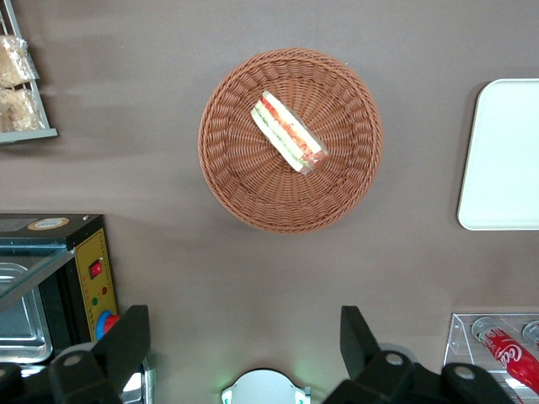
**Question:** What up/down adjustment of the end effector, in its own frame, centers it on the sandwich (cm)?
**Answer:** In the wrist view, the vertical jog that puts the tool tip in line with the sandwich is 10.4 cm up.

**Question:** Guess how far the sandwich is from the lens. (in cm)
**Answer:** From the look of it, the sandwich is 46.7 cm from the camera.

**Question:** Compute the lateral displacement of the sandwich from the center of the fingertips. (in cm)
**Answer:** I need to move sideways to line up with the sandwich, and the move is 3.9 cm to the right.

